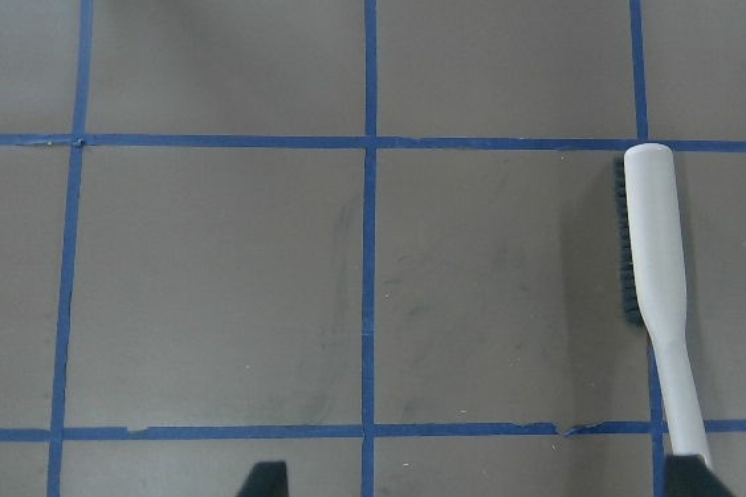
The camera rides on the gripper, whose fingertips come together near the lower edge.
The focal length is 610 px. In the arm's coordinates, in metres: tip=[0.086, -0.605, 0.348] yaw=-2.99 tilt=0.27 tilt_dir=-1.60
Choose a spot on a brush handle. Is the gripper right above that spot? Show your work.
Brush handle: pixel (649, 163)
Where the gripper would land: (423, 393)
Error right in the picture ≈ 0.177 m
Error up in the picture ≈ 0.175 m
Picture right, in the arm's axes = (cos(yaw), sin(yaw)) = (cos(-2.99), sin(-2.99)) = (-0.989, -0.151)
Picture up, in the arm's axes = (-sin(yaw), cos(yaw)) = (0.151, -0.989)
Move = error right × picture right + error up × picture up = 0.177 × (-0.989, -0.151) + 0.175 × (0.151, -0.989) = (-0.149, -0.200) m
Goal = tip + move = (0.086, -0.605) + (-0.149, -0.200) = (-0.063, -0.805) m
Distance to move = √((-0.149)² + (-0.200)²) = 0.249 m
Lined up (within 0.02 m)? 0.249 ≥ 0.02, so no
